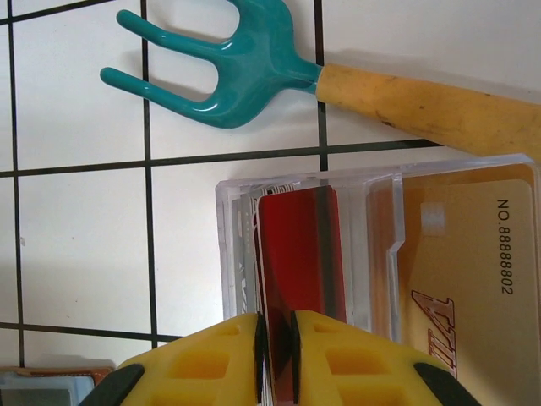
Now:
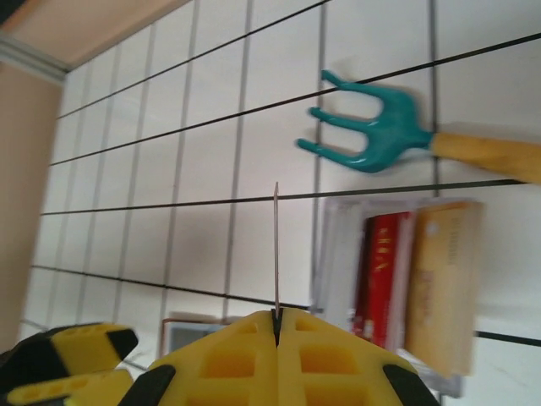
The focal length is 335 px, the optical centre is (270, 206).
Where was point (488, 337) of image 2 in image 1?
hidden
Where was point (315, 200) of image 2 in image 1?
[147, 171]
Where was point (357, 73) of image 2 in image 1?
out of view
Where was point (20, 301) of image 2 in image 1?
out of view
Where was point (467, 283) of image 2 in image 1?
hidden
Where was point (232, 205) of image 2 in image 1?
[17, 181]
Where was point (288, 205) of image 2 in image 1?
[107, 180]
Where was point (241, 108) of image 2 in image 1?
[8, 10]
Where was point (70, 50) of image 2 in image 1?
out of view
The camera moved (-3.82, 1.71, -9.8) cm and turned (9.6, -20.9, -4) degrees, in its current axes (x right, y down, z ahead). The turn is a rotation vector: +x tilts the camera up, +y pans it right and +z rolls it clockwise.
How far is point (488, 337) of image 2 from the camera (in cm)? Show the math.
Match in image 1: hidden, so can't triangulate
Estimated depth ≈ 21.2 cm
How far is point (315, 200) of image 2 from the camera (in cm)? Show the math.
Match in image 1: (147, 171)
Lens distortion: small
Without the rotation = (147, 171) rotated by (-9.6, 20.9, 4) degrees = (275, 224)
Parallax in x = 275 - 315 = -40 px
Pixels from centre = 275 - 270 = 5 px
Depth = (focal length × move right - pixels from centre × move ahead) / parallax = (335 × (-3.82) - 5 × (-9.8)) / (-40) = (-1279.7 - (-49)) / (-40) = -1230.7 / (-40) = 30.8 cm
